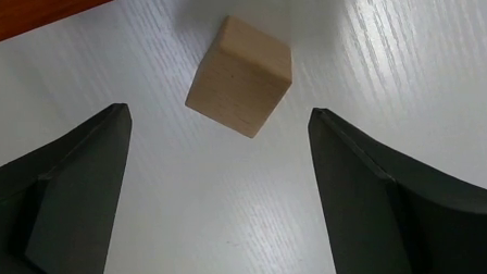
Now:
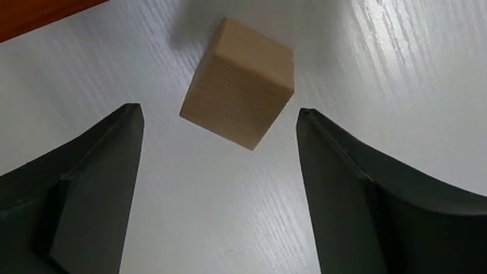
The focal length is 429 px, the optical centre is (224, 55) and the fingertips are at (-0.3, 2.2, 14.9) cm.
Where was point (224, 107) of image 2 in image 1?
[227, 95]
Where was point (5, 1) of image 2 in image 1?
out of view
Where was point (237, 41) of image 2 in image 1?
[240, 37]
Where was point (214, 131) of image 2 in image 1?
[217, 119]
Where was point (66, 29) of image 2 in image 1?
[77, 25]
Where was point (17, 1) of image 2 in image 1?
out of view
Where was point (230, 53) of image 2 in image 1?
[234, 47]
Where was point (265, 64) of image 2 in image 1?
[265, 57]
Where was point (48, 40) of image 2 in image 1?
[59, 35]
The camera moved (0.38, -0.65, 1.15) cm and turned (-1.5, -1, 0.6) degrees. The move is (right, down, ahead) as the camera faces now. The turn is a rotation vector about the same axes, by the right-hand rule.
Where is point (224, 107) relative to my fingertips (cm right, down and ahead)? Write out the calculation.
In image 1: (227, 95)
Lens distortion: small
Corrected for the turn = (227, 95) rotated by (1.5, 1, -0.6) degrees = (235, 84)
Shift in y = 84 - 107 = -23 px
Pixels from centre = 84 - 55 = 29 px
Depth = (focal length × move down - pixels from centre × move ahead) / shift = (429 × (-0.65) - 29 × 1.15) / (-23) = (-278.85 - 33.35) / (-23) = -312.2 / (-23) = 13.6 cm
Right of the camera = (x - centre x) × depth / focal length = (224 - 224) × 13.6 / 429 = 0.0 cm
Down from the camera = (y - centre y) × depth / focal length = (107 - 55) × 13.6 / 429 = 1.6 cm
Offset = (right, down, depth) - fingertips = (0.0, 1.6, 13.6) - (-0.3, 2.2, 14.9) = (0.3, -0.6, -1.3) cm
Between the fingers? maybe
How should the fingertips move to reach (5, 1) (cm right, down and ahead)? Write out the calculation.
In image 1: out of view, so can't triangulate
Depth ≈ 13.9 cm
Right of the camera = (x - centre x) × depth / focal length = (5 - 224) × 13.9 / 429 = -7.1 cm
Down from the camera = (y - centre y) × depth / focal length = (1 - 55) × 13.9 / 429 = -1.7 cm
Offset = (right, down, depth) - fingertips = (-7.1, -1.7, 13.9) - (-0.3, 2.2, 14.9) = (-6.8, -3.9, -1.0) cm
Between the fingers? no
